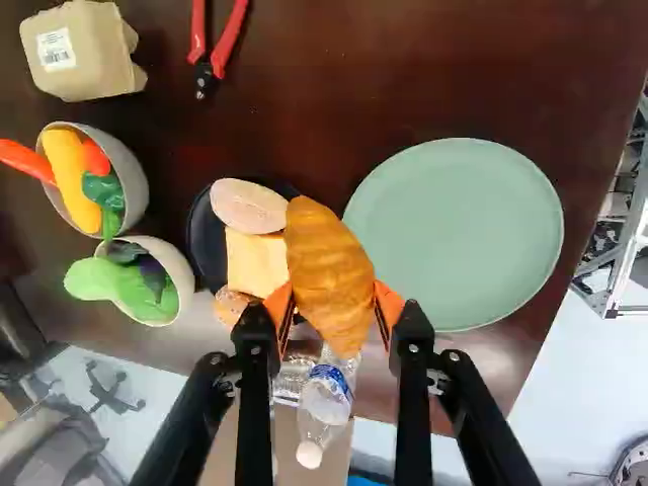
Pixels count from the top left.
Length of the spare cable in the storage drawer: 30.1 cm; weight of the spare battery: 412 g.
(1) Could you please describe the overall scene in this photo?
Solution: A gripper with orange tips is holding a croissant above a dark brown table. On the table are a pale green plate, a dark plate with bread and a yellow slice, two bowls of colourful toy-like produce, a brown carton-like object and a red-handled tool. A clear plastic bottle with a white cap is also in view, with a light floor beyond the table.
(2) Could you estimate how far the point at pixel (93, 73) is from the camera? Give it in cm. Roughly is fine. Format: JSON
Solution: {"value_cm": 27}
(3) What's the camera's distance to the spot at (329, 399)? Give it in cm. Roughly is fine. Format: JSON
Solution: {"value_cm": 29}
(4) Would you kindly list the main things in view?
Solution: Croissant, plates, bowls of produce, bread, bottle, red-handled tool, brown carton-like object
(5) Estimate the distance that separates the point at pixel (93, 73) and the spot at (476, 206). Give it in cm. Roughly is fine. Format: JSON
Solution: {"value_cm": 47}
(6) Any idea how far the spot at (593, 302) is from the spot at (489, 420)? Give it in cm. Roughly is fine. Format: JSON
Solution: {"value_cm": 67}
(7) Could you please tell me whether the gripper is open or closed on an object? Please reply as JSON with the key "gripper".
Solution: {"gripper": "closed on an object"}
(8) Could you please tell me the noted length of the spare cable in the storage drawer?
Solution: 30.1 cm
